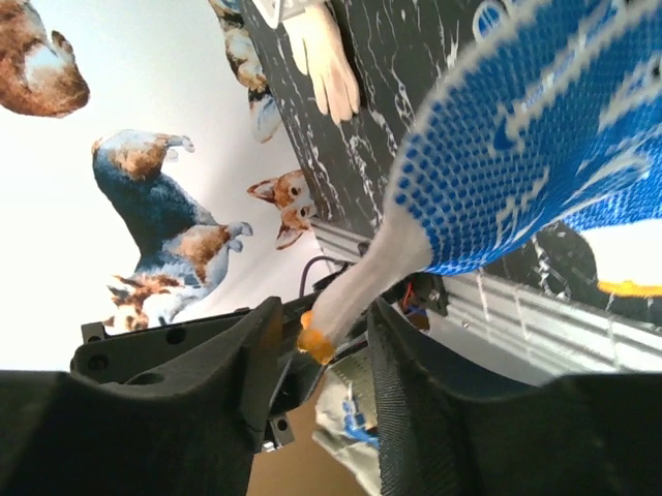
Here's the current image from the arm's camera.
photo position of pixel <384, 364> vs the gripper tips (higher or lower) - lower
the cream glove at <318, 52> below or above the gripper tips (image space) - above
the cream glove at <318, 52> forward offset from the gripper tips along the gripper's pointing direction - 41.9cm
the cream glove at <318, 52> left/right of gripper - left
